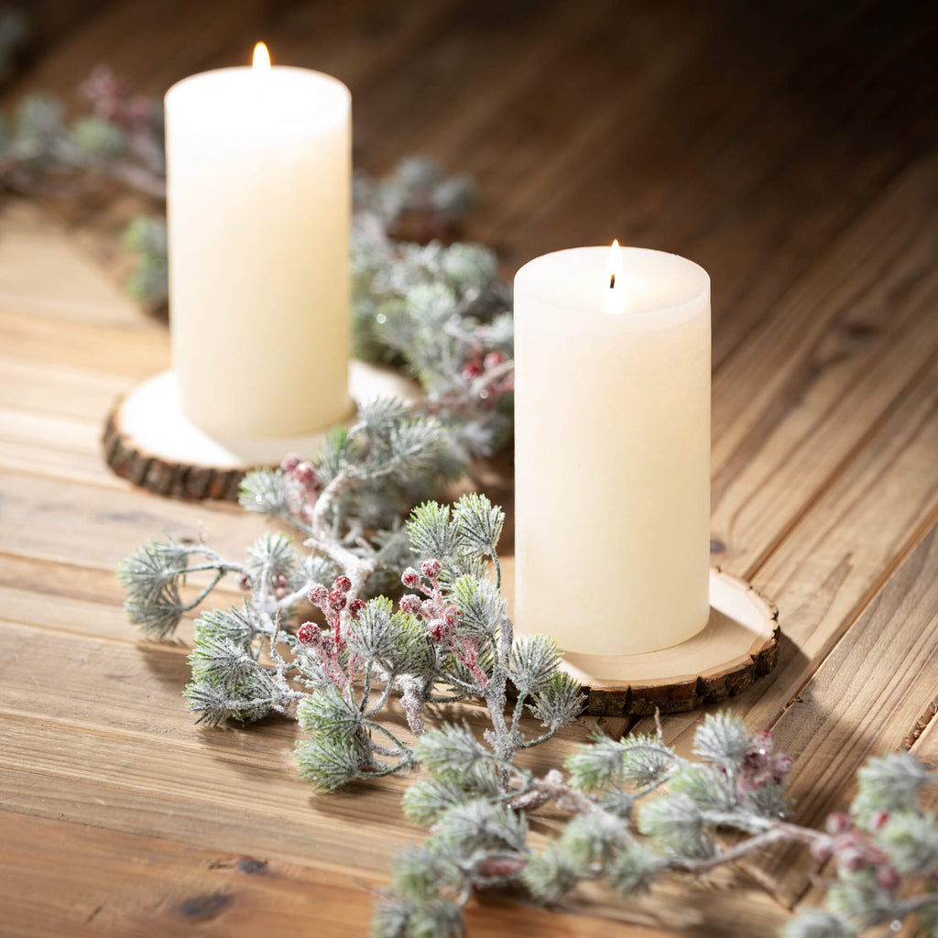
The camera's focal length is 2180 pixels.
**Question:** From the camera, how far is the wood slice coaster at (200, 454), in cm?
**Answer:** 98.2 cm

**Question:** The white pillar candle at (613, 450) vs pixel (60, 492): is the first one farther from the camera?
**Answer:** no

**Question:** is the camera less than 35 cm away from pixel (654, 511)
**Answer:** no

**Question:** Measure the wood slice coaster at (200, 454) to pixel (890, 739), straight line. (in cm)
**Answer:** 34.6 cm

